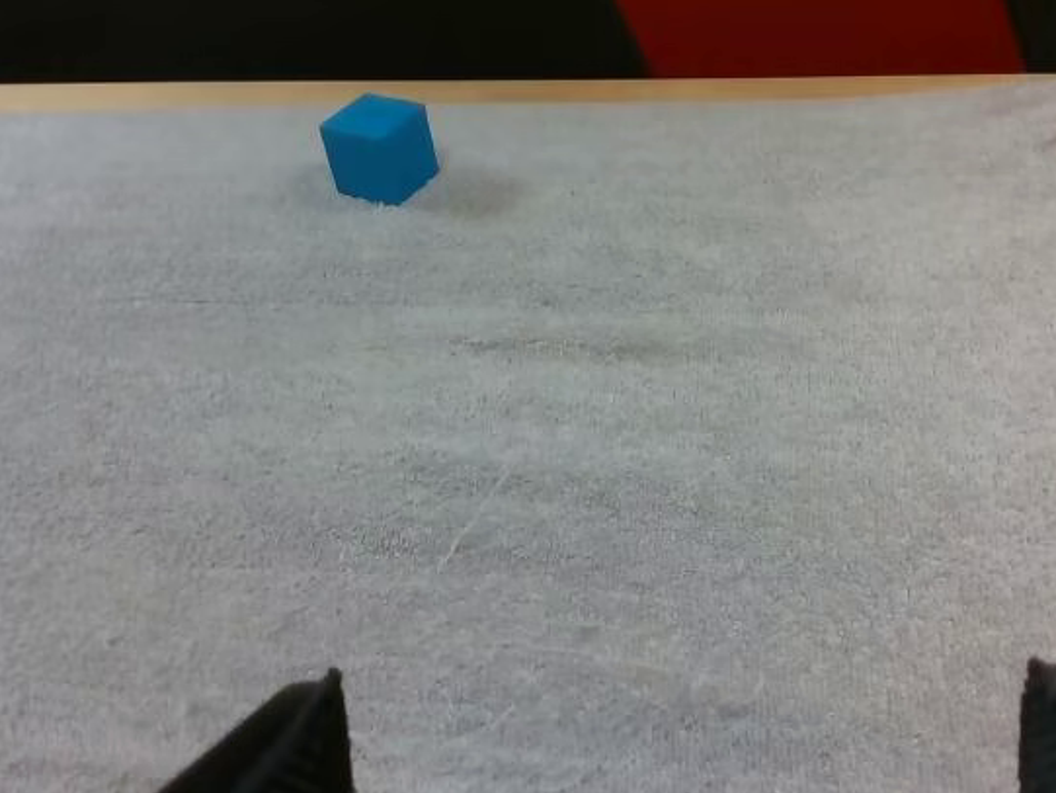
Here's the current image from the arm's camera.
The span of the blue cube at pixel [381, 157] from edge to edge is 0.055 meters.
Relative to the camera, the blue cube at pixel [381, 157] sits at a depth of 0.610 meters.
